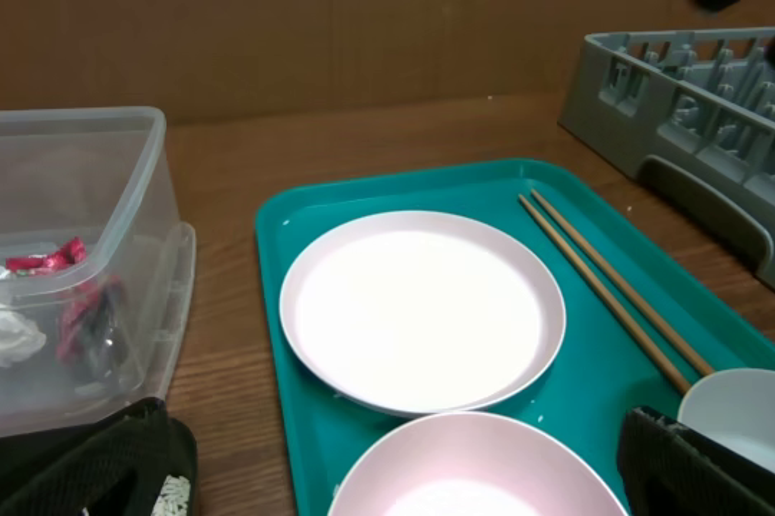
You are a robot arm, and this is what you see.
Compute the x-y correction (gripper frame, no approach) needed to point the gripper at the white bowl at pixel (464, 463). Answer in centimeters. 3.2 right, then 10.7 down
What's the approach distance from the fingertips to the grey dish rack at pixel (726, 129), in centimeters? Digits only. 33.1
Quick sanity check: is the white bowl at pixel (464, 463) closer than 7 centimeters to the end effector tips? nope
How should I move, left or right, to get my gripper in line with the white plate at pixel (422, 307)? right
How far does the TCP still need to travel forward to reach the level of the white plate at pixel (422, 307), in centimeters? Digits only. 20.4
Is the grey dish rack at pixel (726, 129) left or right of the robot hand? right
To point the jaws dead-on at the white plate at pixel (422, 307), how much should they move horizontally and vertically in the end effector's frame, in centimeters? 1.8 right, then 9.9 down
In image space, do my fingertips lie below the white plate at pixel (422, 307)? yep
